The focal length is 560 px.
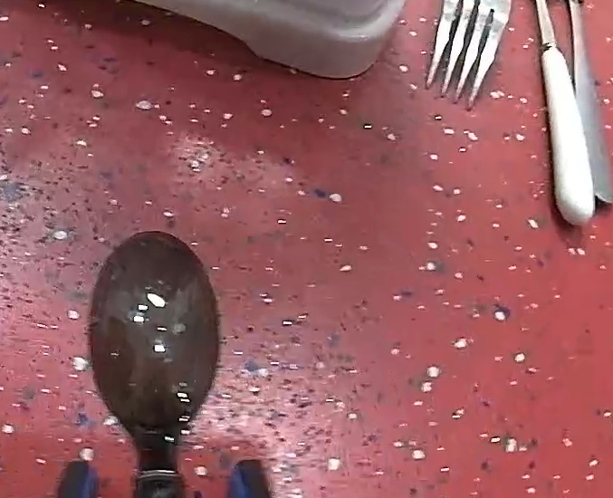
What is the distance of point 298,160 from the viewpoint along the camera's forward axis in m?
0.16

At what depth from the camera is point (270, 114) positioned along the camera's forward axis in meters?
0.17

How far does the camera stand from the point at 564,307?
166 millimetres

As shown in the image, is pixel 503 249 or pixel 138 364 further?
pixel 503 249

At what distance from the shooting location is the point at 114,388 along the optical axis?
0.391ft

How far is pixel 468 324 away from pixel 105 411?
0.10 meters

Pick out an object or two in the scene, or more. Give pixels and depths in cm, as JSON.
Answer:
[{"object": "white-handled utensil", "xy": [567, 131], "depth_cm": 18.5}, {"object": "fork", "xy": [467, 32], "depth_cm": 19.0}, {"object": "red speckled table", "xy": [490, 358], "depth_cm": 15.2}, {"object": "dark spoon", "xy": [156, 349], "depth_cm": 12.0}]

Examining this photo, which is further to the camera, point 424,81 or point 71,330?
point 424,81

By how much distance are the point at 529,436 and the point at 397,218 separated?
7.3 cm

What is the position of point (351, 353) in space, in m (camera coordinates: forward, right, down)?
(0.142, 0.012, 0.026)

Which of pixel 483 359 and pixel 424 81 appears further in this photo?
pixel 424 81

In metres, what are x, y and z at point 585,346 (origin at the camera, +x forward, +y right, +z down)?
(0.162, 0.092, 0.026)

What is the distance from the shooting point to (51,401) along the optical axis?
0.390ft

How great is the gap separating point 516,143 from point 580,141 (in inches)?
1.00

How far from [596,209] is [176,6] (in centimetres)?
16.0

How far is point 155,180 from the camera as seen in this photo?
0.15m

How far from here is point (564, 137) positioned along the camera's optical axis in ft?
0.60

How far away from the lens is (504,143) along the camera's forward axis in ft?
0.62
